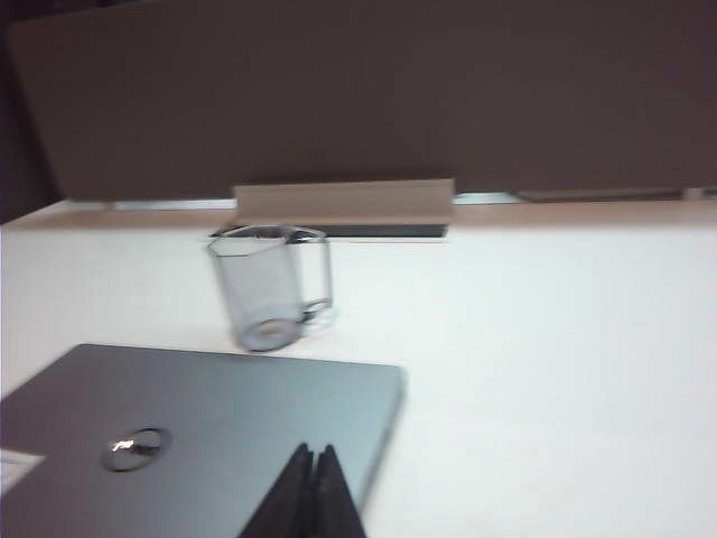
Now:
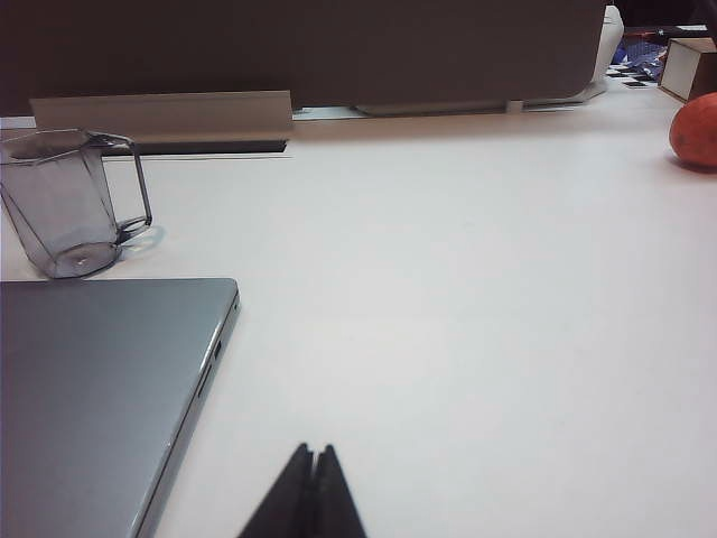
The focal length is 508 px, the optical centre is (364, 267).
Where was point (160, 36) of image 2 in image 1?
[343, 134]
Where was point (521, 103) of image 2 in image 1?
[700, 190]
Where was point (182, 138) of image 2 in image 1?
[353, 221]
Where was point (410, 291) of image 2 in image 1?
[579, 399]
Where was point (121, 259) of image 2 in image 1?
[303, 336]
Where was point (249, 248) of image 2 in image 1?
[413, 334]
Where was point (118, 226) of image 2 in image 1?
[303, 306]
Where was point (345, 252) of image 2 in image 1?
[508, 348]
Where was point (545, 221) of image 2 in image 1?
out of view
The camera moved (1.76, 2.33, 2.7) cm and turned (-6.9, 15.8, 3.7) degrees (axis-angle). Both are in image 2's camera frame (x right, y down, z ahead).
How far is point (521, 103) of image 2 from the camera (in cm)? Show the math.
Same point in image 1: (700, 190)
Lens distortion: small
With the camera's turn undone = (700, 190) rotated by (6.9, -15.8, -3.7) degrees = (525, 124)
Shift in y = 124 - 103 = 21 px
Pixels from centre = 124 - 267 = -143 px
Depth = (focal length × move down - pixels from centre × move ahead) / shift = (508 × 2.33 - (-143) × 2.7) / 21 = (1183.64 - (-386.1)) / 21 = 1569.74 / 21 = 74.7 cm
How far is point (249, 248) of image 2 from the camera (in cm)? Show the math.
Same point in image 1: (413, 334)
Lens distortion: small
With the camera's turn undone = (413, 334) rotated by (6.9, -15.8, -3.7) degrees = (274, 274)
Shift in y = 274 - 248 = 26 px
Pixels from centre = 274 - 267 = 7 px
Depth = (focal length × move down - pixels from centre × move ahead) / shift = (508 × 2.33 - 7 × 2.7) / 26 = (1183.64 - 18.9) / 26 = 1164.74 / 26 = 44.8 cm
